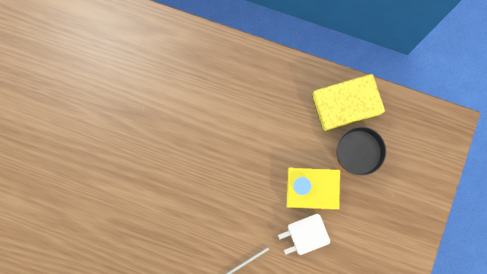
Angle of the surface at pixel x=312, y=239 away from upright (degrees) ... 90
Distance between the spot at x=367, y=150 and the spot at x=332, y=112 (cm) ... 8
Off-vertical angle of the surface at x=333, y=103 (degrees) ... 90
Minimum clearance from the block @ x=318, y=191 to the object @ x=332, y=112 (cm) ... 6
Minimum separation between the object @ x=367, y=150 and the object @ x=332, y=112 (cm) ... 1
